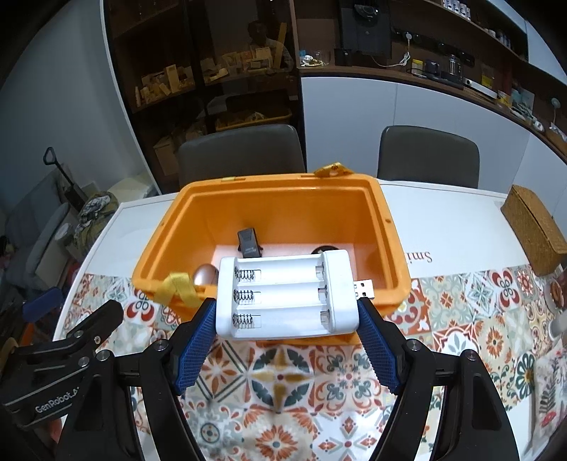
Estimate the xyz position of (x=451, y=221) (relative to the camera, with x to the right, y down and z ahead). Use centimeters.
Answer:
(38.7, -5.4, 40.6)

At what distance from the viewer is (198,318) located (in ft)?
0.31

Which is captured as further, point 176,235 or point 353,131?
point 353,131

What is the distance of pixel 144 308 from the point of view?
33.8 cm

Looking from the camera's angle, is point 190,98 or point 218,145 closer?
point 218,145

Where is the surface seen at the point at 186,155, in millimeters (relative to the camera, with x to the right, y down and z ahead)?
(-299, -264, 567)

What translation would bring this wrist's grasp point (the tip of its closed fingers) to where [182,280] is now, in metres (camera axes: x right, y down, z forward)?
(-0.096, -0.004, 0.052)

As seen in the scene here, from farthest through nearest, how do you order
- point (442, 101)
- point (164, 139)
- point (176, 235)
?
point (164, 139), point (442, 101), point (176, 235)

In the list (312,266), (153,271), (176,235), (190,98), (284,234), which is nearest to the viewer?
(312,266)

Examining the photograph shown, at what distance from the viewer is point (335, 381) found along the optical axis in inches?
9.60

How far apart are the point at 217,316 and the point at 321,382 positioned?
0.22 meters

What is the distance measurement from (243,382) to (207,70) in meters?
1.27

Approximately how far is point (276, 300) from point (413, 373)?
7.8 centimetres

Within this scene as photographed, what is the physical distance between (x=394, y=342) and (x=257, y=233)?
317 millimetres

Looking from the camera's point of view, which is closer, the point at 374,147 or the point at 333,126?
the point at 333,126

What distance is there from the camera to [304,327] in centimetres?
10.9

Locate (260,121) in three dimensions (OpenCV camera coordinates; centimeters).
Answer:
(-12.3, -56.9, 89.2)

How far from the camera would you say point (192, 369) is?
0.08m

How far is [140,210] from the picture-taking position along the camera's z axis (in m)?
0.55

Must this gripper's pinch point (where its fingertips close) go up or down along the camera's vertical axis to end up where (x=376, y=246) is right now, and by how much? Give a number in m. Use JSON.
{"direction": "up", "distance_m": 0.034}

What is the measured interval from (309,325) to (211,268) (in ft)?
0.82

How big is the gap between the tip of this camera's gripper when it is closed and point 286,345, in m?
0.19

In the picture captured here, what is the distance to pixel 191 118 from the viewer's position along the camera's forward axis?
1.07m

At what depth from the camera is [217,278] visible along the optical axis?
0.32 m

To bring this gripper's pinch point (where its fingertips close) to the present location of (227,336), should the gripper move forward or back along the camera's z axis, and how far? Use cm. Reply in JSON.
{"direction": "back", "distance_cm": 2.4}

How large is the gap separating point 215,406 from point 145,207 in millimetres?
573

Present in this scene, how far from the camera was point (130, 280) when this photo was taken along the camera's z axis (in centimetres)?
38.3
